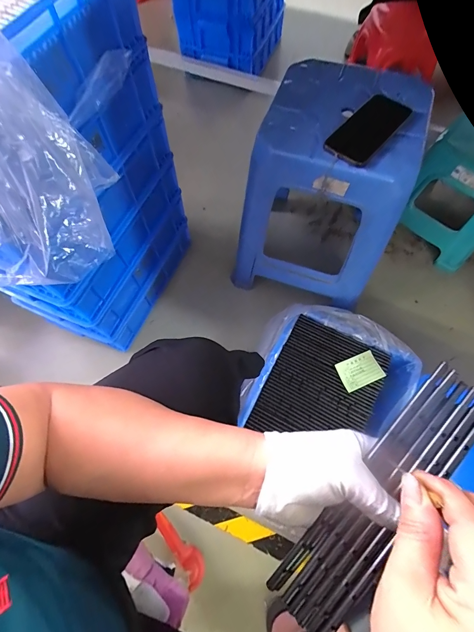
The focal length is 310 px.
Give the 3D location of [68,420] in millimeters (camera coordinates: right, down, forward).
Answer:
(-141, 87, 258)

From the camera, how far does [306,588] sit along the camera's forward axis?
0.242m

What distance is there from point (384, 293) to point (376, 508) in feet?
2.337

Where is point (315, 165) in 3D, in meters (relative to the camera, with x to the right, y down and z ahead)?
(0.126, -0.241, 0.496)

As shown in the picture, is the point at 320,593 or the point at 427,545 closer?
the point at 427,545

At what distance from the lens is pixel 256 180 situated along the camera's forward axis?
55.9 centimetres

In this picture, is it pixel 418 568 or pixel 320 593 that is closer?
pixel 418 568

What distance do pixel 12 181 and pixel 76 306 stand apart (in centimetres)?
30.1

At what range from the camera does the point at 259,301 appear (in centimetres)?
86.5

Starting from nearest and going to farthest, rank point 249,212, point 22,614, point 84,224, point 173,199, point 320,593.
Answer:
point 22,614, point 320,593, point 84,224, point 249,212, point 173,199

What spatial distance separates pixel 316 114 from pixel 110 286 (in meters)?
0.504

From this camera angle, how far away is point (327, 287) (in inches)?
29.21

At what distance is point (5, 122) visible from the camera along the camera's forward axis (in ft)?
0.956

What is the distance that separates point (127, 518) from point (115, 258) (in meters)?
0.456

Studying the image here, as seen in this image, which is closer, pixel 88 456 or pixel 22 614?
pixel 22 614

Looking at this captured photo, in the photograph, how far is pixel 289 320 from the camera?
726mm

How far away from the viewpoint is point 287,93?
0.545 m

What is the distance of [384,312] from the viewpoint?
801mm

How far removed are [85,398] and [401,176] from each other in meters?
0.532

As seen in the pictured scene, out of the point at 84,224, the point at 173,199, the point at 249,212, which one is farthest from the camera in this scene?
the point at 173,199

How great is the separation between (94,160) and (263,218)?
35.1 cm

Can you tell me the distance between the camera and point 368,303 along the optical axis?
800 mm

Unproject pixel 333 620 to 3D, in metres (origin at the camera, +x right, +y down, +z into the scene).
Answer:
(0.070, 0.221, 0.224)
